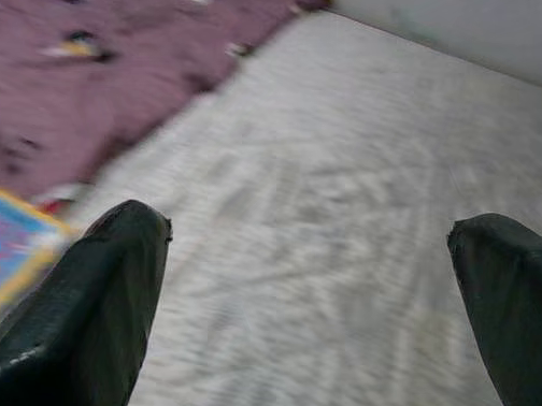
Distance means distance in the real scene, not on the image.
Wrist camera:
the spot at (533,335) ↔ the spot at (212,232) distance:
53.3 cm.
the spot at (89,66) depth estimate:
82.5 cm.
range the spot at (270,121) to the spot at (95,249):
77.3 cm.
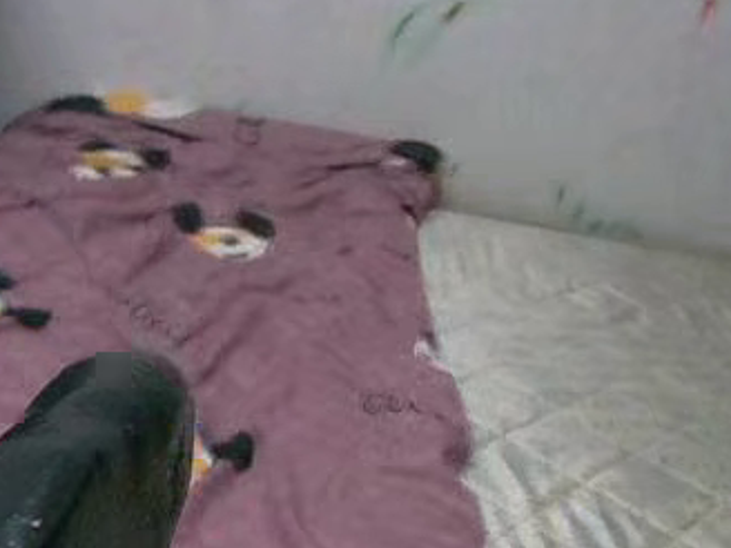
the spot at (460,471) ↔ the spot at (12,197) distance:
67.0 cm.
the spot at (582,259) depth estimate:
140.0 cm.
range the spot at (582,259) to the spot at (270,486):
81.6 cm.
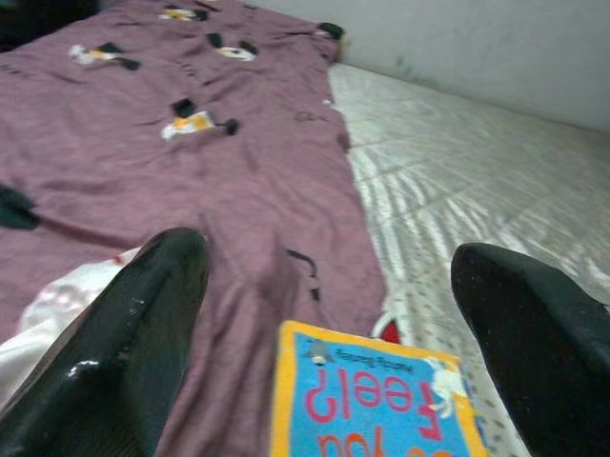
the spot at (194,396) ↔ the spot at (399,358) distance:
18.3 cm.
the spot at (228,285) depth estimate:
26.2 cm.
range the spot at (247,97) to the spot at (250,36):
42.0 cm.
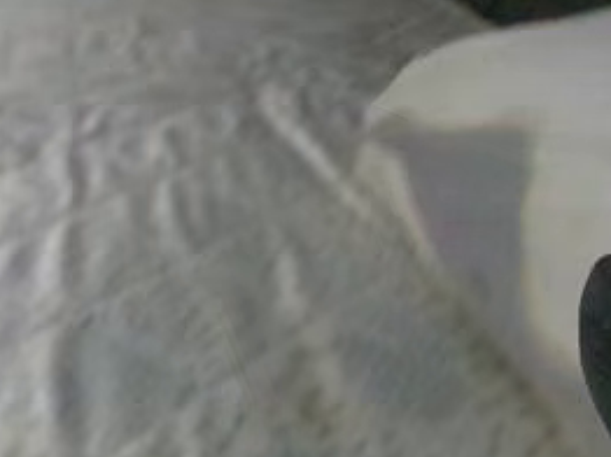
the spot at (369,453) ↔ the spot at (229,187) distance:
30.6 cm.
the spot at (108,413) depth estimate:
45.0 cm.
range the spot at (99,404) to the spot at (157,108):
43.5 cm.
